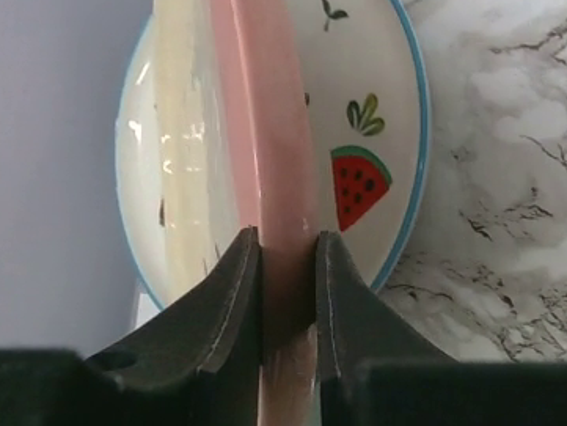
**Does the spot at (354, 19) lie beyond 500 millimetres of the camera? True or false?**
false

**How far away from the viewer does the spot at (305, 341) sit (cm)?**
13 centimetres

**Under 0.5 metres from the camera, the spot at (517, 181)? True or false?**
true

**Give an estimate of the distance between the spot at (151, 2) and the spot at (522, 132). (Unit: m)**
0.26 metres

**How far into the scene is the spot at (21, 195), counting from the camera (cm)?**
36 centimetres

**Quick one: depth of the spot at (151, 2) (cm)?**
38 centimetres

